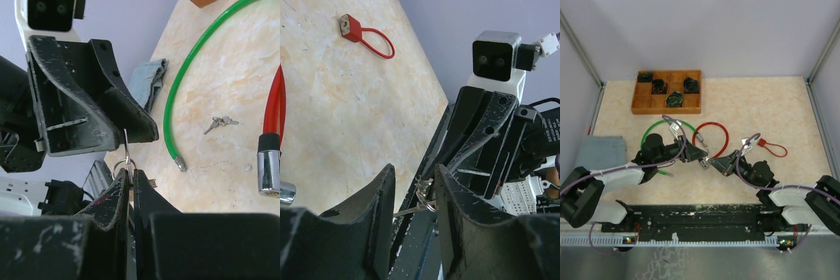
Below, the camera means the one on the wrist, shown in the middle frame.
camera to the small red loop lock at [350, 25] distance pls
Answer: I'd say 0.355 m.
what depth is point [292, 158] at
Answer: Estimated at 0.242 m.
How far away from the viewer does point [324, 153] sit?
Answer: About 0.279 m from the camera.
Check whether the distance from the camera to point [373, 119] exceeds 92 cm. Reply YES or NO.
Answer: NO
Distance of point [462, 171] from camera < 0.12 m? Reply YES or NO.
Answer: NO
